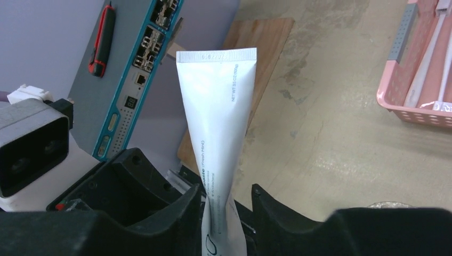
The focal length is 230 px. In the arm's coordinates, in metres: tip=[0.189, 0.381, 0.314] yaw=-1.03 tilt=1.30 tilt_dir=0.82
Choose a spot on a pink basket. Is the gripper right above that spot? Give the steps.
Pink basket: pixel (418, 24)
Where the gripper would land: (368, 216)
Error right in the picture ~ 0.139 m
Error up in the picture ~ 0.229 m
Picture right, in the arm's axes = (cos(yaw), sin(yaw)) = (cos(-1.03), sin(-1.03)) = (0.515, -0.857)
Picture up, in the arm's axes = (-sin(yaw), cos(yaw)) = (0.857, 0.515)
Move = error right * picture right + error up * picture up = 0.139 * (0.515, -0.857) + 0.229 * (0.857, 0.515) = (0.268, -0.001) m
Goal = tip + move = (0.189, 0.381) + (0.268, -0.001) = (0.457, 0.380) m
Length of the move = sqrt(0.268**2 + (-0.001)**2) = 0.268 m
Lined up (within 0.02 m)? 0.268 >= 0.02, so no
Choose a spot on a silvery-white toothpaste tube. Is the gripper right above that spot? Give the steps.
Silvery-white toothpaste tube: pixel (217, 72)
Where the gripper would land: (368, 216)
Error right in the picture ~ 0.033 m (as if seen from straight overhead; perspective puts the point's pixel left of the landing spot)
Error up in the picture ~ 0.049 m
Picture right, in the arm's axes = (cos(yaw), sin(yaw)) = (cos(-1.03), sin(-1.03)) = (0.515, -0.857)
Picture up, in the arm's axes = (-sin(yaw), cos(yaw)) = (0.857, 0.515)
Move = error right * picture right + error up * picture up = 0.033 * (0.515, -0.857) + 0.049 * (0.857, 0.515) = (0.059, -0.003) m
Goal = tip + move = (0.189, 0.381) + (0.059, -0.003) = (0.248, 0.378) m
Length of the move = sqrt(0.059**2 + (-0.003)**2) = 0.059 m
Lined up (within 0.02 m)? 0.059 >= 0.02, so no
